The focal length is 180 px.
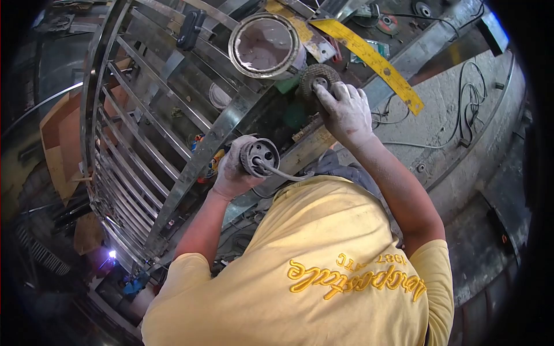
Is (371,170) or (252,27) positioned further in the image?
(371,170)

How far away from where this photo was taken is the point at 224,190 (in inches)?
13.80

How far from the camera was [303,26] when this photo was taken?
271 millimetres

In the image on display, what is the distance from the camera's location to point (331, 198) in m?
0.28

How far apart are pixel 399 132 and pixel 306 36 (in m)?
1.04

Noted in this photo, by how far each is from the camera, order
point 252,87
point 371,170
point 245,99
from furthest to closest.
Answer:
point 245,99 → point 252,87 → point 371,170

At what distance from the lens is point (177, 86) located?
120.3 centimetres

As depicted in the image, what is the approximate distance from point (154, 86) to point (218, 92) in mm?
266

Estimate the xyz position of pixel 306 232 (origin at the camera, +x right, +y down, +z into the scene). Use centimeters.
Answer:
(5.6, 9.3, 23.4)

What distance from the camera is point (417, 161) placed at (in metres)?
0.97

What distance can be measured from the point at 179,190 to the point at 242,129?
0.31 meters

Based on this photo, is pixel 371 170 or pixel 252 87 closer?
pixel 371 170

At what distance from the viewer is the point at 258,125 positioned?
0.50 meters

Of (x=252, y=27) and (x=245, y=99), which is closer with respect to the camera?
(x=252, y=27)

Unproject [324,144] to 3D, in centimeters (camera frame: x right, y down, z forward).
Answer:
(12.7, -4.8, 37.5)

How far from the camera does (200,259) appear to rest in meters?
0.28

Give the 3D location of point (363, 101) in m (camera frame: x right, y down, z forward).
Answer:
(0.176, -0.119, 0.276)

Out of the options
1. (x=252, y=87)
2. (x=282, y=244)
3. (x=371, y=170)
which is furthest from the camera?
(x=252, y=87)

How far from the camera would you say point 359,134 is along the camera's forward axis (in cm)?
28.0

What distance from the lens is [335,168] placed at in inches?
18.23

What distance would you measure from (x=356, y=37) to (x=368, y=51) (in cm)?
3.8

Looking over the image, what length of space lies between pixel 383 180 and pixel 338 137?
115 millimetres

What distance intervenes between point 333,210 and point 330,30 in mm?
339
